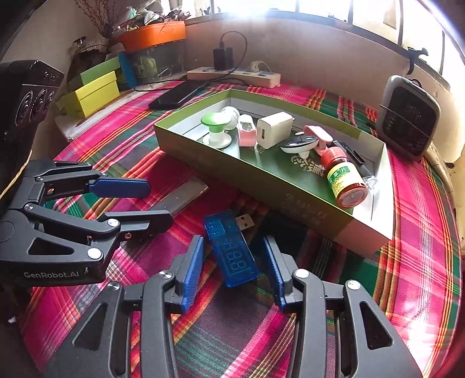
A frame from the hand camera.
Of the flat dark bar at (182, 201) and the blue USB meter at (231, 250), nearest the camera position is the blue USB meter.
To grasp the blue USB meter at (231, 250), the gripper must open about 2.2 centimetres.
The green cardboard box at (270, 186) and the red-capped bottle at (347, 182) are 6.6 centimetres apart.
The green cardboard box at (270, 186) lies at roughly 12.7 centimetres from the camera.
